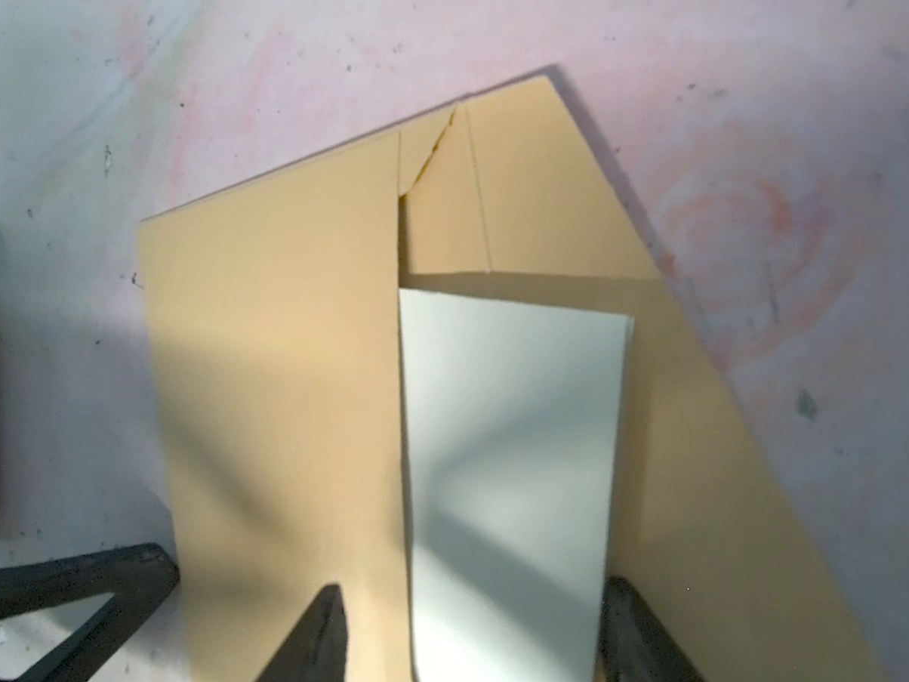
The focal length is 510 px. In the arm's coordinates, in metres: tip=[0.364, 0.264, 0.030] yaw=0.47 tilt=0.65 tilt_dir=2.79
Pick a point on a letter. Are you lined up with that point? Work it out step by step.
Letter: at (513, 470)
Where the gripper would land if it went straight down: (487, 580)
Gap right in the image: about 0.006 m
Gap up in the image: about 0.023 m
Image right, in the arm's axes = (cos(yaw), sin(yaw)) = (cos(0.47), sin(0.47)) = (0.892, 0.453)
Image up, in the arm's axes = (-sin(yaw), cos(yaw)) = (-0.453, 0.892)
Move = gap right * image right + gap up * image up = 0.006 * (0.892, 0.453) + 0.023 * (-0.453, 0.892) = (-0.005, 0.023) m
Target = tip + move = (0.364, 0.264) + (-0.005, 0.023) = (0.359, 0.287) m
Length of the move = sqrt((-0.005)^2 + 0.023^2) = 0.024 m
Lined up (within 0.02 m)? 0.024 >= 0.02, so no
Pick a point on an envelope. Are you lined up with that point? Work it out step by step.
Envelope: at (278, 353)
Where the gripper would land if it went straight down: (487, 580)
Gap right in the image: about -0.057 m
Gap up in the image: about 0.042 m
Image right, in the arm's axes = (cos(yaw), sin(yaw)) = (cos(0.47), sin(0.47)) = (0.892, 0.453)
Image up, in the arm's axes = (-sin(yaw), cos(yaw)) = (-0.453, 0.892)
Move = gap right * image right + gap up * image up = -0.057 * (0.892, 0.453) + 0.042 * (-0.453, 0.892) = (-0.070, 0.012) m
Target = tip + move = (0.364, 0.264) + (-0.070, 0.012) = (0.294, 0.276) m
Length of the move = sqrt((-0.070)^2 + 0.012^2) = 0.071 m
Lined up (within 0.02 m)? 0.071 >= 0.02, so no
